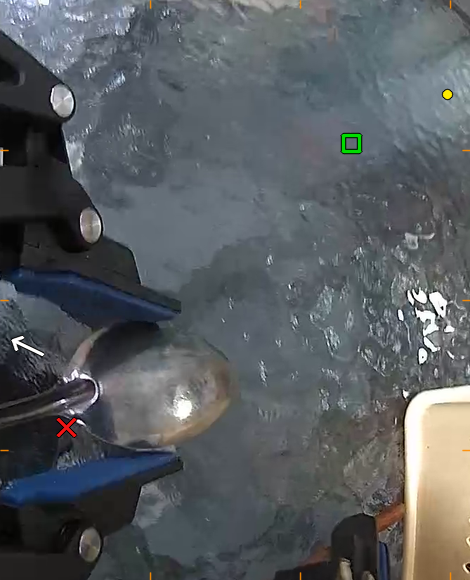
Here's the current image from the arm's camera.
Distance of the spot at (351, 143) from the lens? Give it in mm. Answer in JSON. {"value_mm": 188}
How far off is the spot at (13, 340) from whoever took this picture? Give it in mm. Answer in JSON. {"value_mm": 114}
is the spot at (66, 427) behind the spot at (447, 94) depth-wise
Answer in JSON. {"value": false}
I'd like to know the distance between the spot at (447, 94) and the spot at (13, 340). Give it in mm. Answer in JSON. {"value_mm": 277}
